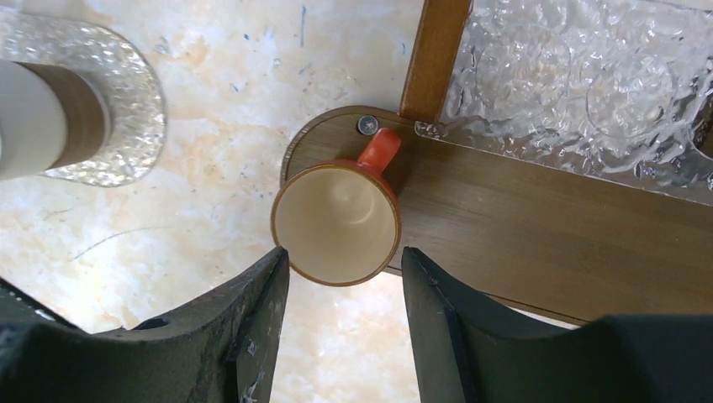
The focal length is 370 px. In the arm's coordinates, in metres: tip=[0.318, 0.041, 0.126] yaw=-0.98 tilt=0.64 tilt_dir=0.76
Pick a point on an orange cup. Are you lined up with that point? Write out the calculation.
Orange cup: at (335, 218)
Spot straight below the gripper: (356, 230)
Offset right in the image ≈ -0.011 m
Offset up in the image ≈ 0.006 m
Image right, in the arm's axes = (cos(yaw), sin(yaw)) = (cos(-0.98), sin(-0.98)) = (0.557, -0.830)
Image up, in the arm's axes = (-sin(yaw), cos(yaw)) = (0.830, 0.557)
Move = offset right × image right + offset up × image up = -0.011 × (0.557, -0.830) + 0.006 × (0.830, 0.557) = (-0.001, 0.012) m
New position = tip + move = (0.318, 0.041) + (-0.001, 0.012) = (0.317, 0.053) m
Distance to move = √((-0.001)² + 0.012²) = 0.012 m
Lined up (within 0.02 m)? 0.012 < 0.02, so yes
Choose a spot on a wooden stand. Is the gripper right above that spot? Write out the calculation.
Wooden stand: at (580, 247)
Spot straight below the gripper: (356, 230)
Offset right in the image ≈ 0.131 m
Offset up in the image ≈ -0.022 m
Image right, in the arm's axes = (cos(yaw), sin(yaw)) = (cos(-0.98), sin(-0.98)) = (0.557, -0.830)
Image up, in the arm's axes = (-sin(yaw), cos(yaw)) = (0.830, 0.557)
Move = offset right × image right + offset up × image up = 0.131 × (0.557, -0.830) + (-0.022) × (0.830, 0.557) = (0.055, -0.121) m
New position = tip + move = (0.318, 0.041) + (0.055, -0.121) = (0.373, -0.080) m
Distance to move = √(0.055² + (-0.121)²) = 0.133 m
Lined up (within 0.02 m)? 0.133 ≥ 0.02, so no
